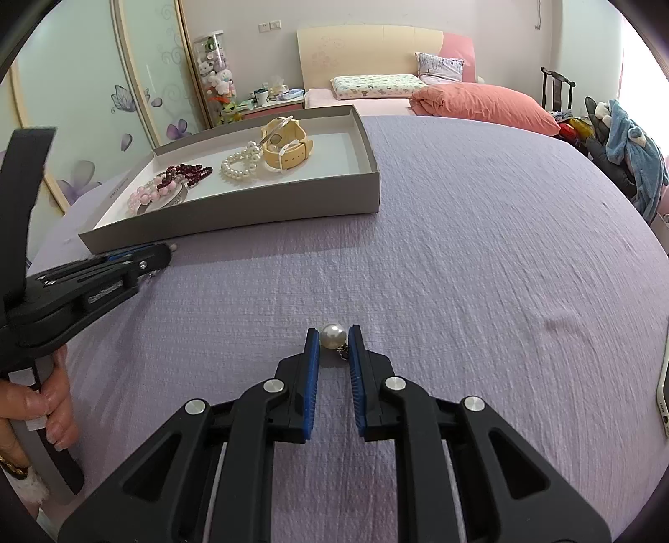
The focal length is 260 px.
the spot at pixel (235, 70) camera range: 1.503 m.
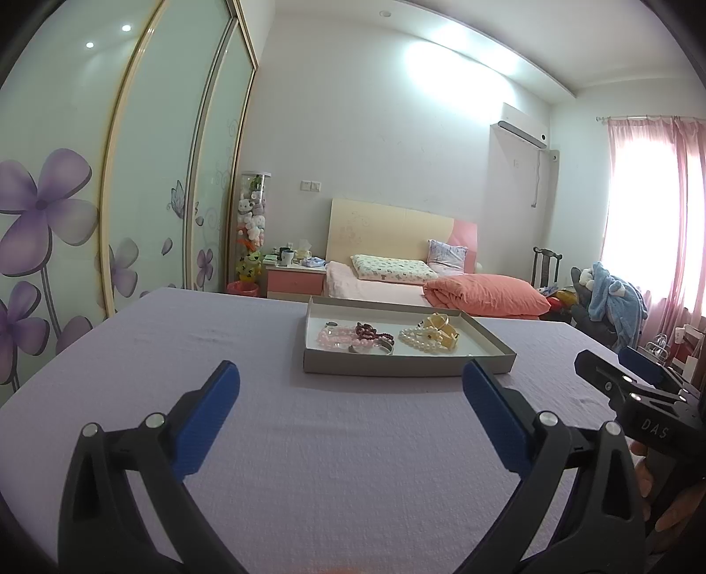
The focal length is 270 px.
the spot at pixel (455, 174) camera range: 2.387 m.
